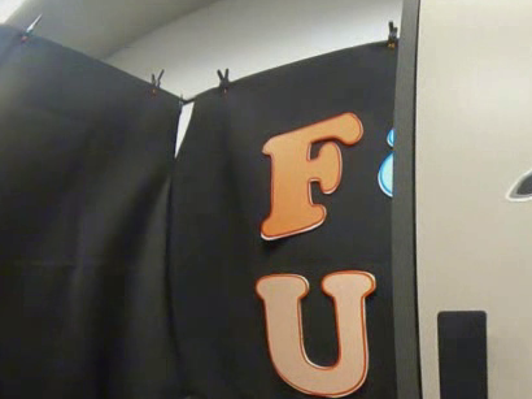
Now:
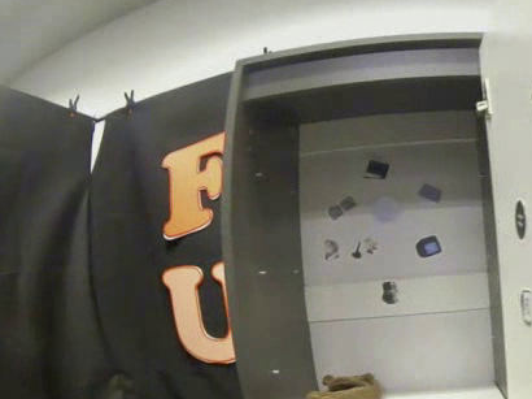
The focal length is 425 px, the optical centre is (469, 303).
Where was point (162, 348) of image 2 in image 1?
[250, 371]
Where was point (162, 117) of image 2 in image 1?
[265, 97]
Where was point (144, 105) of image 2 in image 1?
[242, 84]
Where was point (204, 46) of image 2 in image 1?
[313, 24]
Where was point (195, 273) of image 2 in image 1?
[299, 284]
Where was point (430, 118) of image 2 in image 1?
out of view
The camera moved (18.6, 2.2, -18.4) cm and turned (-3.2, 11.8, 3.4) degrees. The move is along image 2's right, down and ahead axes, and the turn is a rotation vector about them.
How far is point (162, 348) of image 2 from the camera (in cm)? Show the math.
In image 1: (250, 371)
Lens distortion: too large to triangulate
Depth ≈ 95.8 cm
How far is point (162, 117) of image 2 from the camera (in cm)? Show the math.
In image 1: (265, 97)
Lens distortion: too large to triangulate
Depth ≈ 90.0 cm
